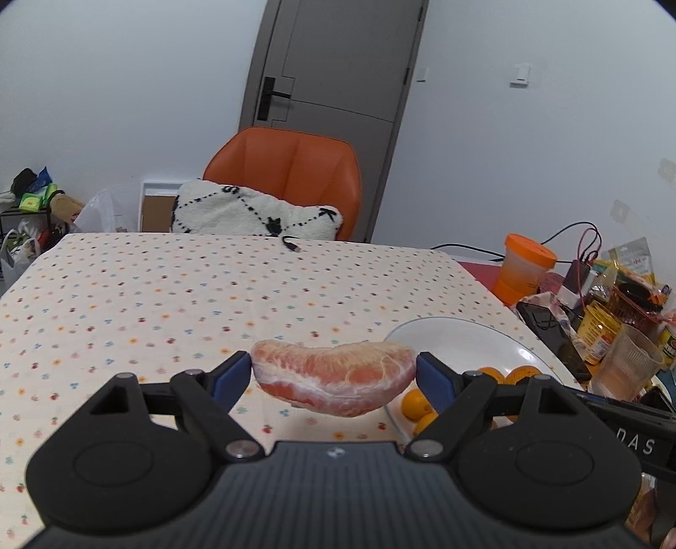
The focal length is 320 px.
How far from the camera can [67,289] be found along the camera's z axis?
26.6cm

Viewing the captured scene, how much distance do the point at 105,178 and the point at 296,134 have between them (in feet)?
3.805

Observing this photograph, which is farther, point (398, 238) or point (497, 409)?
point (398, 238)

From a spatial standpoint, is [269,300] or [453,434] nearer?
[453,434]

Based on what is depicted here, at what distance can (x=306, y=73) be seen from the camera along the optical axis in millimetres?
1353

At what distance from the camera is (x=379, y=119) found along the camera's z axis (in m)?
1.599

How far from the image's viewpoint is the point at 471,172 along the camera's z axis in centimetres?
114.2

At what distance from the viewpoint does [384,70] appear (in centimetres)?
144.4

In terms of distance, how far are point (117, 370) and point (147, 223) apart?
146.7 centimetres

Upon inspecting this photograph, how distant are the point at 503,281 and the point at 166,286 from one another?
1.677 ft

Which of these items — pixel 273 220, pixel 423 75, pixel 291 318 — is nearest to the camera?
pixel 291 318

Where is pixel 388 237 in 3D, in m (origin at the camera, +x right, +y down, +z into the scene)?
(0.302, -0.257, 1.783)

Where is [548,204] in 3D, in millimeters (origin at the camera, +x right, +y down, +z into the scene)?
(679, -249, 815)

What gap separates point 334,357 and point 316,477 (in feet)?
0.256

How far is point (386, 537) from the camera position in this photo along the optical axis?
0.036 meters

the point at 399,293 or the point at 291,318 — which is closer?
the point at 291,318

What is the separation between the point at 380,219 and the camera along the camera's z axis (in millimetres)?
1859

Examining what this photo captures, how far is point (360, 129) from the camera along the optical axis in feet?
5.243

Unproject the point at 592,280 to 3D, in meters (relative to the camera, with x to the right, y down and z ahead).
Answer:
(0.575, -0.004, 0.530)

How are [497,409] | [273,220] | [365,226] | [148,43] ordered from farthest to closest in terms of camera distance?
[365,226], [148,43], [273,220], [497,409]

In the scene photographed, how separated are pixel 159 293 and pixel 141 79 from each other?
150.3 centimetres

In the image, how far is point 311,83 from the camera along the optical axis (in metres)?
1.392

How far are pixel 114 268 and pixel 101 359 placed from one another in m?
0.166
